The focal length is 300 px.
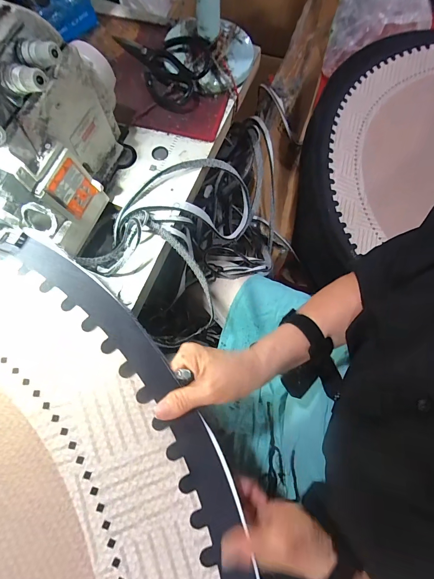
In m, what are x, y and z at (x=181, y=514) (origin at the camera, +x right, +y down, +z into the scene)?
(-0.033, 0.205, 0.277)

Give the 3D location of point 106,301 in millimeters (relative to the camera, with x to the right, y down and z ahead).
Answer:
(-116, 13, 320)

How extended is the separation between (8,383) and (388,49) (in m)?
1.218

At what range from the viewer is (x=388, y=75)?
2.941 ft

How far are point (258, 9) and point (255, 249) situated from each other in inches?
28.93

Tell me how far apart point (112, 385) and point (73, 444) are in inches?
2.34

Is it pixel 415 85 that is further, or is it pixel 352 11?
pixel 352 11

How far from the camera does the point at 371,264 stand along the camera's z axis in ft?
1.206

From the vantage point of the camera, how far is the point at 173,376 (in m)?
0.305

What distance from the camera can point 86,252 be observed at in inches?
18.87

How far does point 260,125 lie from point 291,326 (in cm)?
54.3

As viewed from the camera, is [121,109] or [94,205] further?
[121,109]

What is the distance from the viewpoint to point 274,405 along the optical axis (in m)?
0.526

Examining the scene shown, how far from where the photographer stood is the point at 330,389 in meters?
0.429

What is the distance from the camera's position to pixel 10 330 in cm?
29.7

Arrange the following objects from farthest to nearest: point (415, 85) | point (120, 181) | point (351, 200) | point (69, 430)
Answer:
1. point (415, 85)
2. point (351, 200)
3. point (120, 181)
4. point (69, 430)

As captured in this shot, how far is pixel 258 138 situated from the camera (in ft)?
2.145

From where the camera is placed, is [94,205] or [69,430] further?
[94,205]

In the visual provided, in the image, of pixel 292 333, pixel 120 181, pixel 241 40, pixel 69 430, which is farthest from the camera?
pixel 241 40

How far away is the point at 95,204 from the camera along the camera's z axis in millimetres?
436

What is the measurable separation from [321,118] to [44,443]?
940mm

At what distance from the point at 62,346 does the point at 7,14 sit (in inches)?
12.41

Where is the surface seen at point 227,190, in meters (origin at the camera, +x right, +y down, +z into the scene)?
(0.021, -0.206, 0.637)
